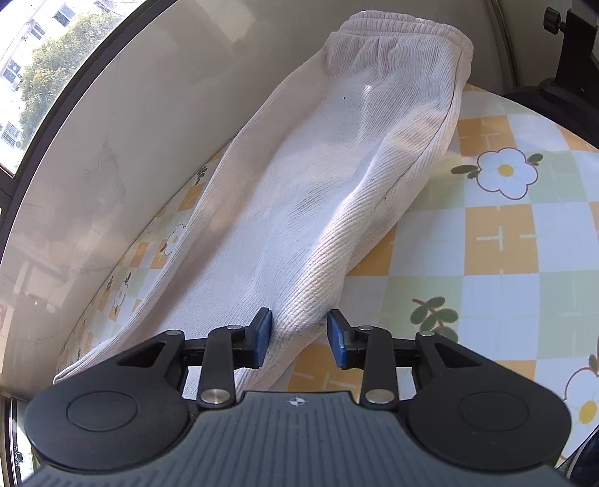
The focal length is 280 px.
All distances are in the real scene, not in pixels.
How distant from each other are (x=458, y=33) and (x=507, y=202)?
19.5cm

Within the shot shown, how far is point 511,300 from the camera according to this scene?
12.7cm

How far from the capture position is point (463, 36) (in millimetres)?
189

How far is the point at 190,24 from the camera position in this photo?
0.31 m

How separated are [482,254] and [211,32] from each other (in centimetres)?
46.6

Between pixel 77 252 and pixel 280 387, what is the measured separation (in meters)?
0.55

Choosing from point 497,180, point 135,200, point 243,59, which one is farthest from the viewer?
point 135,200

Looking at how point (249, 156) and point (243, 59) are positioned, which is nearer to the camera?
point (249, 156)

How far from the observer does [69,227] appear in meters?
0.42

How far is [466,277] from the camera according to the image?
15.2 cm

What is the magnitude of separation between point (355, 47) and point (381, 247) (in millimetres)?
253

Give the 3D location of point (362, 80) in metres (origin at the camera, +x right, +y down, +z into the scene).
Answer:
(0.073, -0.186, 0.267)

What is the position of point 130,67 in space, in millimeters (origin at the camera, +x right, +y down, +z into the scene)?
(-264, -282, 310)

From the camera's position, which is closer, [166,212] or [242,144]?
[242,144]

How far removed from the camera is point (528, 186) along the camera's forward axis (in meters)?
0.15

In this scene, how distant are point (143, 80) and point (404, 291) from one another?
46.2 cm

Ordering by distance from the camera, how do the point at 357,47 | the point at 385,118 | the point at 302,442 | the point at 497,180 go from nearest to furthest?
the point at 302,442
the point at 497,180
the point at 385,118
the point at 357,47

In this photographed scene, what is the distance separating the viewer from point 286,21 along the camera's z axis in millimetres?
360

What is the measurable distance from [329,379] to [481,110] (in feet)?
0.89

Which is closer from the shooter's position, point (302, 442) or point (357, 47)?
point (302, 442)

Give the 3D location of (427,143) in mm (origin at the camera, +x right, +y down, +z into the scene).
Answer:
(98, -79, 186)

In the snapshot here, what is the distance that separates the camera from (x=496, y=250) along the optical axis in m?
0.15

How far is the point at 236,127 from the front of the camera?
1.512 feet
